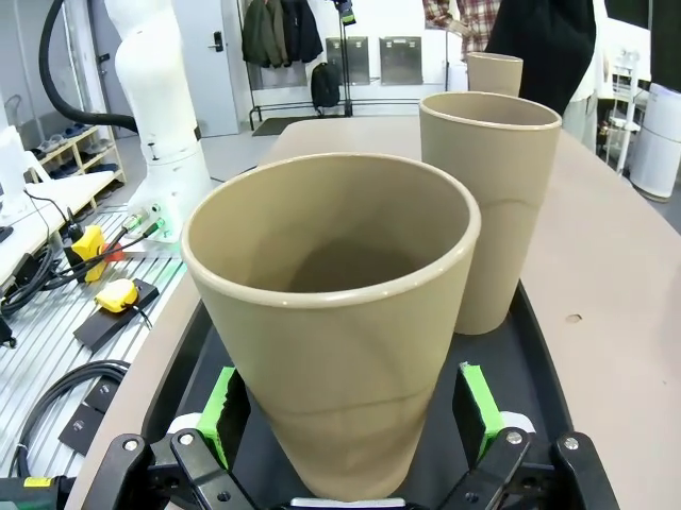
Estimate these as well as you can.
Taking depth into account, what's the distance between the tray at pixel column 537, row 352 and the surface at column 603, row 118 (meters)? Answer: roughly 2.832 m
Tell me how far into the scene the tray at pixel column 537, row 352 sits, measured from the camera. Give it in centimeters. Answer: roughly 23.5 cm
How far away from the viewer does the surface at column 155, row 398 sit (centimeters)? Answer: roughly 22.1 cm
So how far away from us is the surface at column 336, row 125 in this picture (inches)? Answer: roughly 28.6 in
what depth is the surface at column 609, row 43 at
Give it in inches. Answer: roughly 52.4 in
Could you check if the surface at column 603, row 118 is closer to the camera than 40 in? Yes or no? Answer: no
